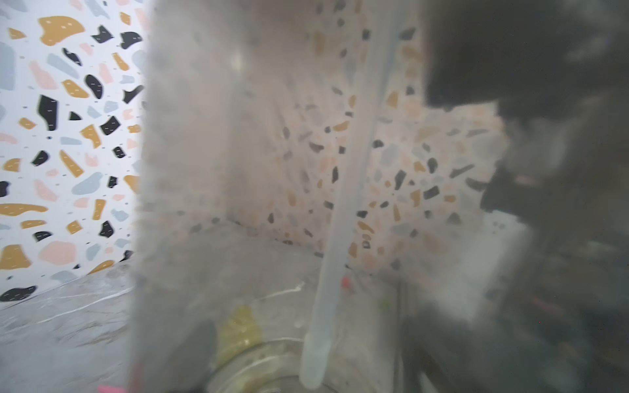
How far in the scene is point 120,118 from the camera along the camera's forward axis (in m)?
0.522

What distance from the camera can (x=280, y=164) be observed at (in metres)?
0.565

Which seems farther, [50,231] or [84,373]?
[50,231]

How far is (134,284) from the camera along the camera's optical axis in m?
0.475

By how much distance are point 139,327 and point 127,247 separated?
29.4 centimetres

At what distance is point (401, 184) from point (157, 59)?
1.795ft

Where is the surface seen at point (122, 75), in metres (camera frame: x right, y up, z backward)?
(-0.435, 0.281, -0.507)

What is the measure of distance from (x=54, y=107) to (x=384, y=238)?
716 mm

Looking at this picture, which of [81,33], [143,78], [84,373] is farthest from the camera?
[143,78]

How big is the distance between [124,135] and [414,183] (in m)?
0.696

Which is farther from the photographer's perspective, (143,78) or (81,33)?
(143,78)

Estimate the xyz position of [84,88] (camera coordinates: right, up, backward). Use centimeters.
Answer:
(-46.9, 22.7, -45.4)

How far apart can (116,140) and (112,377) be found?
1.531 feet

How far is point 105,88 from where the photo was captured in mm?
485

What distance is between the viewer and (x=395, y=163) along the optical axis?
18.78 inches

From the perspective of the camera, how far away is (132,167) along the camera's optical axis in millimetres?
574

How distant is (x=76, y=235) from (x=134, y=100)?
32.6 cm

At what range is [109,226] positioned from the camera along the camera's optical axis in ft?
1.835

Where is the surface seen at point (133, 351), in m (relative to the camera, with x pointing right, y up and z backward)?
(-0.310, -0.239, -0.383)

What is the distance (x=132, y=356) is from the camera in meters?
0.376

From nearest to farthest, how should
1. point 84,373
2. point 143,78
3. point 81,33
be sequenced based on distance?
point 84,373 < point 81,33 < point 143,78

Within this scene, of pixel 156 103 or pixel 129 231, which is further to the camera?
pixel 129 231

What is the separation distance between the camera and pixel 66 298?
0.452 m
